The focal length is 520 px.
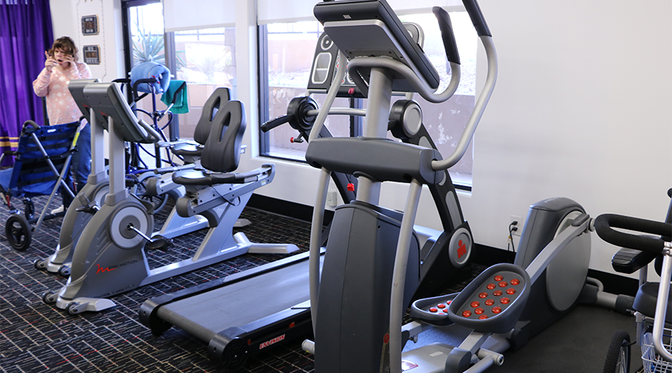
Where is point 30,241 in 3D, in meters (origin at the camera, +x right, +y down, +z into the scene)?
(-2.47, 0.45, 4.23)

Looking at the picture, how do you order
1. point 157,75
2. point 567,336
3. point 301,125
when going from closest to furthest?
point 567,336 → point 301,125 → point 157,75

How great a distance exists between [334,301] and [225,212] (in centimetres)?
232

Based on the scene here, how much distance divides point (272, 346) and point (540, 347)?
4.39 feet

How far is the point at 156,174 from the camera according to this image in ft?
15.2

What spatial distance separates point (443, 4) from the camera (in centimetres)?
374

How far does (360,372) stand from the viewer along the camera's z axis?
5.66 ft

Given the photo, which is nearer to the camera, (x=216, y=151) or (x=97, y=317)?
(x=97, y=317)

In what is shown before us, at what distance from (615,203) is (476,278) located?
1299 mm

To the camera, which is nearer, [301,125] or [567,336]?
[567,336]

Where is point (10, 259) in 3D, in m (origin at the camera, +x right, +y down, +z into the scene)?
(-2.52, 0.57, 4.03)

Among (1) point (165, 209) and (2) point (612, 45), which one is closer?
(2) point (612, 45)

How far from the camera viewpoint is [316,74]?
3496mm

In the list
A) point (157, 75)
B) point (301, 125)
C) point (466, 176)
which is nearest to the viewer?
point (301, 125)

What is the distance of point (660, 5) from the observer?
2.89 metres

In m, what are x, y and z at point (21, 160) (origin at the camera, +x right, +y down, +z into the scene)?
(-2.60, -0.22, 4.31)

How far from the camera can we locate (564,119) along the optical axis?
3320 mm

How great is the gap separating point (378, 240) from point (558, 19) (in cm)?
234

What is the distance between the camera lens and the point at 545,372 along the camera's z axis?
2389mm

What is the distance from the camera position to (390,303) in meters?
1.74

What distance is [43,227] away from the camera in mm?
4840

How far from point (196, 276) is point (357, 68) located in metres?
2.37

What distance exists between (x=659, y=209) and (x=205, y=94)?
476cm
